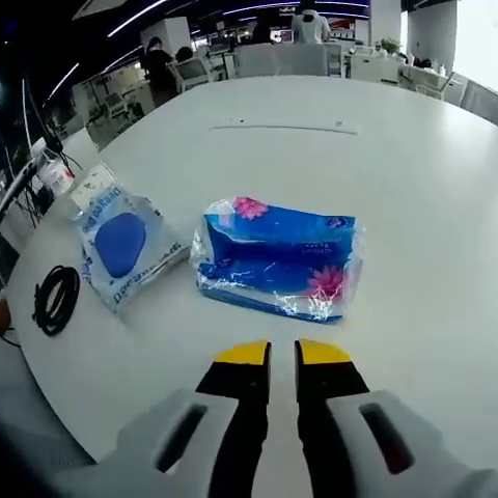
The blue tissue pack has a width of 0.141 m.
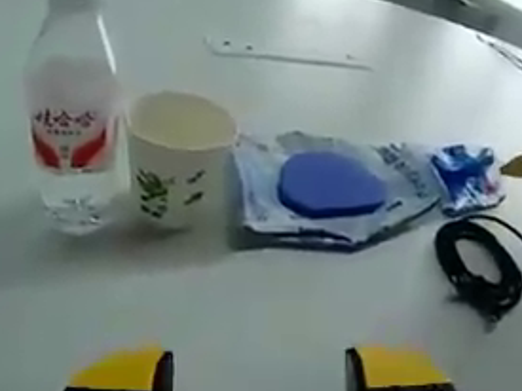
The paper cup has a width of 0.062 m.
